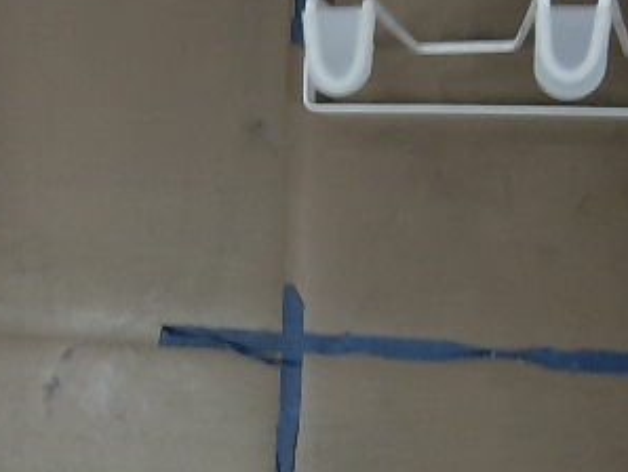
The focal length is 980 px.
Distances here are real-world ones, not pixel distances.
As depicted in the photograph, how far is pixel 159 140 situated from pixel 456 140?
0.14 m

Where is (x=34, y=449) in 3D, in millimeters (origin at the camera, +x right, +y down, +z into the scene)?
(-133, 102, 473)

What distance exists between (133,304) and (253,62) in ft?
0.41

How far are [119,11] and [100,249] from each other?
4.40 inches

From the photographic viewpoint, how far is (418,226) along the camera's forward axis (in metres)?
0.43

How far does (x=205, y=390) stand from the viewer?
1.484 ft

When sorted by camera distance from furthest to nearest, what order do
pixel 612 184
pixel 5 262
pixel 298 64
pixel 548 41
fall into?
pixel 5 262
pixel 298 64
pixel 612 184
pixel 548 41

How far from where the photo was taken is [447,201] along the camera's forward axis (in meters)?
0.42

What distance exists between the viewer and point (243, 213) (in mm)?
448

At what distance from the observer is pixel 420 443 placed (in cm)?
42.8

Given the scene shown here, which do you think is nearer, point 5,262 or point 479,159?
point 479,159

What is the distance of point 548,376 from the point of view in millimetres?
415

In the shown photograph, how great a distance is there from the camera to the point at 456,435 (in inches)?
16.71

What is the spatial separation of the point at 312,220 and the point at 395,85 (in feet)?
0.23

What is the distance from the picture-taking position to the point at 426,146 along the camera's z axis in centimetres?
42.7

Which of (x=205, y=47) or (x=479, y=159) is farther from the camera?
(x=205, y=47)

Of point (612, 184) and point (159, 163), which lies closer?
point (612, 184)

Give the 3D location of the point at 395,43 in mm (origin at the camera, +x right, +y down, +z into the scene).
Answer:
(36, -85, 430)

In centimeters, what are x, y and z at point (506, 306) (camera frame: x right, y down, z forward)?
(8.3, 3.0, 41.9)

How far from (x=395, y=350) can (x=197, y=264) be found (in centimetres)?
10.0

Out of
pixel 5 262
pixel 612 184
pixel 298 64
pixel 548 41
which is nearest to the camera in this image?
pixel 548 41

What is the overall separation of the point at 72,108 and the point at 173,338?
0.12 metres

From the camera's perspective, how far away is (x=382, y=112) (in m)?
0.43
